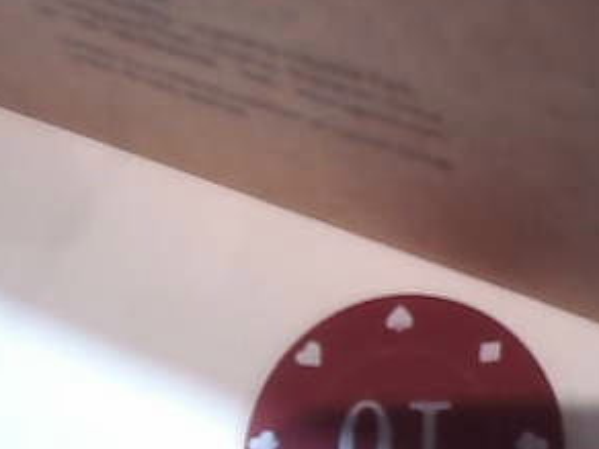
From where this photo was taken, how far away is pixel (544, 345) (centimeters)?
around 11 cm
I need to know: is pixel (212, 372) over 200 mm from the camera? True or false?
false
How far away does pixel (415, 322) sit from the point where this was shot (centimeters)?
around 12 cm
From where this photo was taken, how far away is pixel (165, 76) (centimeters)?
around 11 cm
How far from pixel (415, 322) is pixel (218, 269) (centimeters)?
around 3 cm
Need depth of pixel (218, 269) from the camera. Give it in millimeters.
around 131 mm
